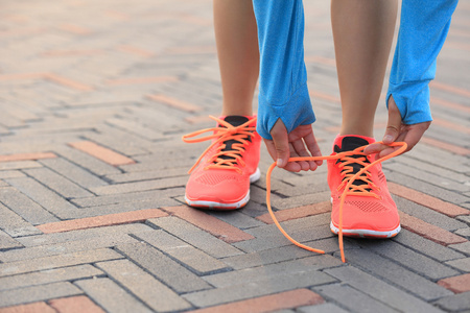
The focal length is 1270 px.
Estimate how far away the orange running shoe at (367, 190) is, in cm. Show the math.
Opposite edges: (363, 136), (363, 237)
True span across the view ≈ 15.1 cm
Apparent span = 237 - 136 = 101 px
Distance from the camera = focal length × true span / apparent span = 1270 × 15.1 / 101 = 189.9 cm
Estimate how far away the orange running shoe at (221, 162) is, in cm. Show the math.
Opposite edges: (223, 116), (223, 209)
True span across the view ≈ 14.8 cm
Apparent span = 209 - 116 = 93 px
Distance from the camera = focal length × true span / apparent span = 1270 × 14.8 / 93 = 202.1 cm
